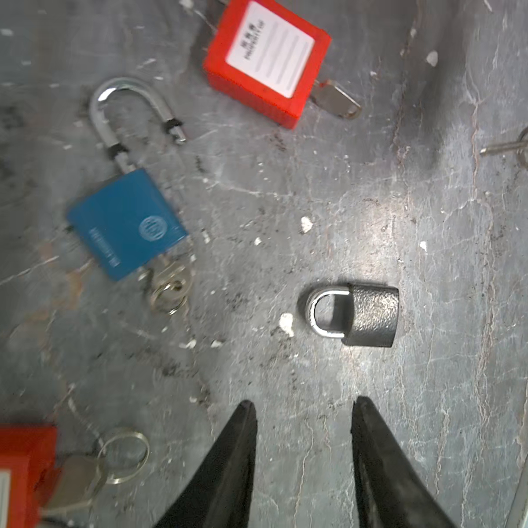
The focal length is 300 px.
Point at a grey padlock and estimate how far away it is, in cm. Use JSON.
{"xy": [371, 312], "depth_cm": 15.9}
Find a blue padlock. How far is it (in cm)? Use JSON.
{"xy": [125, 221], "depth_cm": 12.9}
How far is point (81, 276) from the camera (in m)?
0.140
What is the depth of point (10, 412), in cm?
14.0
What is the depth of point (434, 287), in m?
0.179
